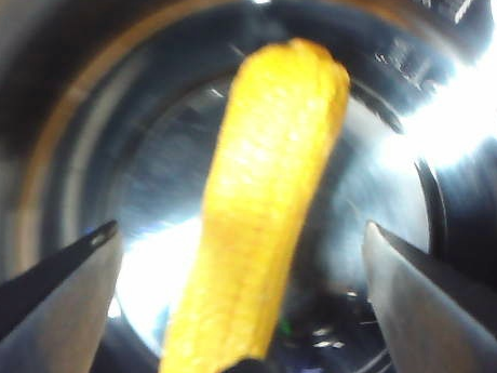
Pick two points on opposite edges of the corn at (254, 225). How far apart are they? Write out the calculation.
True size ≈ 3.2 cm
Opposite edges: (203, 212), (299, 237)
Size in the image = √((299 - 203)² + (237 - 212)²) = 99 px
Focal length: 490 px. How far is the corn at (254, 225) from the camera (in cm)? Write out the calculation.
Distance from the camera = focal length × true size / size in the image = 490 × 3.2 / 99 = 15.8 cm
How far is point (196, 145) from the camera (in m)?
0.22
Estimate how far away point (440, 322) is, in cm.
9.3
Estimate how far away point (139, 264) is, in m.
0.21
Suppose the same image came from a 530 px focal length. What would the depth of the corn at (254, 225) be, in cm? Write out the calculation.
Distance from the camera = focal length × true size / size in the image = 530 × 3.2 / 99 = 17.1 cm
